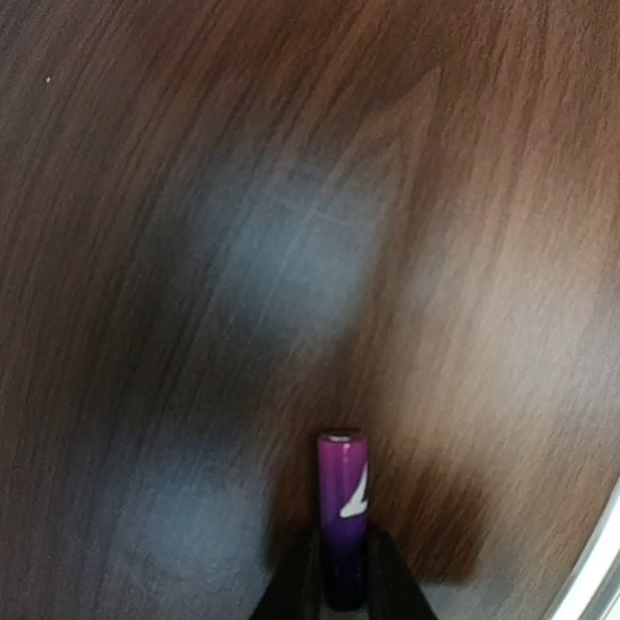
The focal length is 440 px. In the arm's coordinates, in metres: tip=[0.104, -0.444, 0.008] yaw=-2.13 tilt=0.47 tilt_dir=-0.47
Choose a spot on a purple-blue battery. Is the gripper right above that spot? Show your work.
Purple-blue battery: pixel (342, 448)
Where the gripper would land: (345, 548)
Gap right in the picture ≈ 0.000 m
Gap up in the picture ≈ 0.027 m
Picture right, in the arm's axes = (cos(yaw), sin(yaw)) = (cos(-2.13), sin(-2.13)) = (-0.531, -0.848)
Picture up, in the arm's axes = (-sin(yaw), cos(yaw)) = (0.848, -0.531)
Move = gap right * picture right + gap up * picture up = 0.000 * (-0.531, -0.848) + 0.027 * (0.848, -0.531) = (0.023, -0.014) m
New position = tip + move = (0.104, -0.444) + (0.023, -0.014) = (0.127, -0.458) m
Length of the move = sqrt(0.023^2 + (-0.014)^2) = 0.027 m
Lined up (within 0.02 m)? 0.027 >= 0.02, so no
